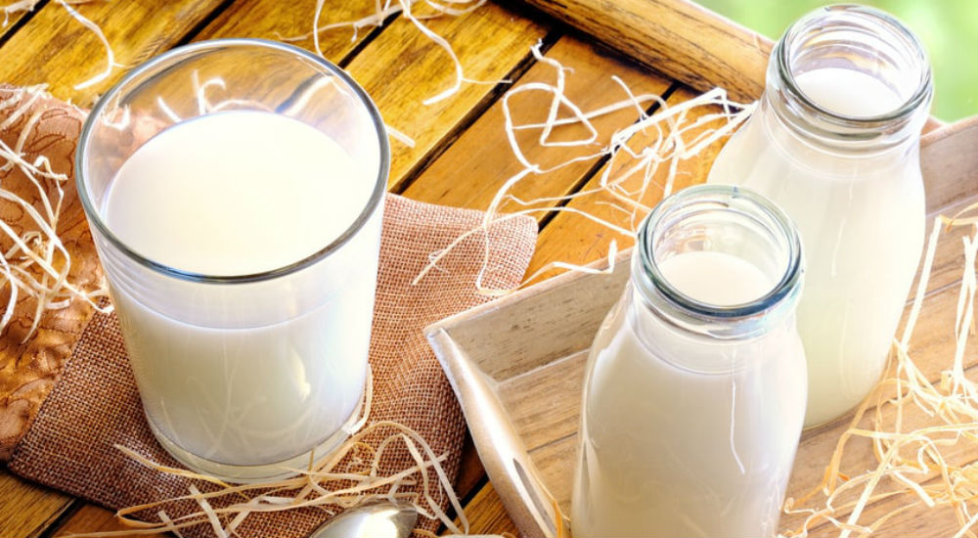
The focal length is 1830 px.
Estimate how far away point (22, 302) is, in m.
0.558
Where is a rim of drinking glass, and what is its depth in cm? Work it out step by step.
Location: (250, 276)
Edge pixels: (77, 170), (388, 156)
Apparent span = sqrt((388 - 77)**2 + (170 - 156)**2) = 311 px
True span ~ 7.9 cm
Distance from the camera = focal length * true span / apparent span = 1830 * 7.9 / 311 = 46.5 cm
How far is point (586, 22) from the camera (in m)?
0.621
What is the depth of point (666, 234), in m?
0.430
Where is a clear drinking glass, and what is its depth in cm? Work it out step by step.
Location: (251, 325)
Edge pixels: (228, 39), (259, 477)
Apparent span = sqrt((259 - 228)**2 + (477 - 39)**2) = 439 px
True span ~ 11.9 cm
Distance from the camera = focal length * true span / apparent span = 1830 * 11.9 / 439 = 49.6 cm
